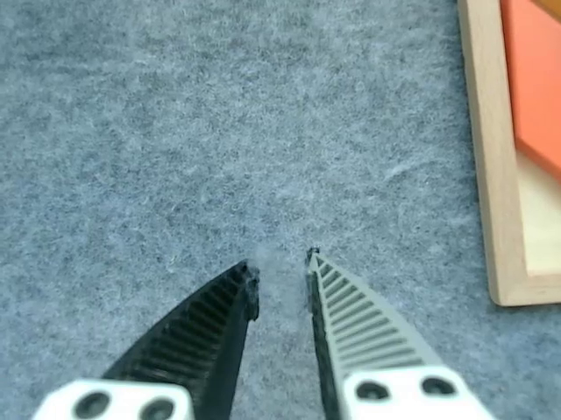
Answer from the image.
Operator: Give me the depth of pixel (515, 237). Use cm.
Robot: Around 13.1cm.
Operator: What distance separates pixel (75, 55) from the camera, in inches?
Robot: Around 6.0in.
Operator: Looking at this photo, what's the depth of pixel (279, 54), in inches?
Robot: Around 5.7in.
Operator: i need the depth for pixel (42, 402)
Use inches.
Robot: Around 6.4in.
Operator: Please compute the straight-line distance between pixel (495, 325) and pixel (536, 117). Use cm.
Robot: Around 7.2cm.
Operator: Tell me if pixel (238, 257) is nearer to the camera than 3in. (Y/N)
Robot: N.
